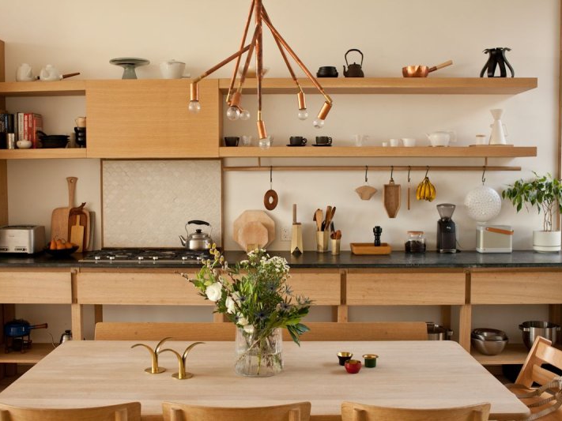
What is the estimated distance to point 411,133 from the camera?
190 inches

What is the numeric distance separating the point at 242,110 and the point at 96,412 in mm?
1179

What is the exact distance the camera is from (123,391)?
90.6 inches

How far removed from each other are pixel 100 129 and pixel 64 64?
708 mm

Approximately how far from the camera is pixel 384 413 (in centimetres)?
196

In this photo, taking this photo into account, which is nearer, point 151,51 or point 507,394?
point 507,394

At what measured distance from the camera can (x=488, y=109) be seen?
483 cm

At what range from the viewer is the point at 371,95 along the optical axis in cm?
481

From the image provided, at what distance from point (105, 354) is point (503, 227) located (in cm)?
305

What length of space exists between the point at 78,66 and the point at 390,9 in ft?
7.57

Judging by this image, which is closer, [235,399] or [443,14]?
[235,399]

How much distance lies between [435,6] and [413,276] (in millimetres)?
1992

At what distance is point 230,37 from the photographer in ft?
15.8

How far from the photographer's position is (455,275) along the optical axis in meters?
4.21

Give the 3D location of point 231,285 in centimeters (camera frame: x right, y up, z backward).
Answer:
(-19, -29, -252)

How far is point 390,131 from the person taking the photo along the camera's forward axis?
483 centimetres

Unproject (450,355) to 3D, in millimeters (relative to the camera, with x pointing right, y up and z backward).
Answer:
(697, -596, -2741)

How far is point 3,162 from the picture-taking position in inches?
191

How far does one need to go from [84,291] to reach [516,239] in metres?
3.08

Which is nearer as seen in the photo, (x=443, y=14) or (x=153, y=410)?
(x=153, y=410)

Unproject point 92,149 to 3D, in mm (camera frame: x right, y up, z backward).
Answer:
(-1292, 416, -4517)
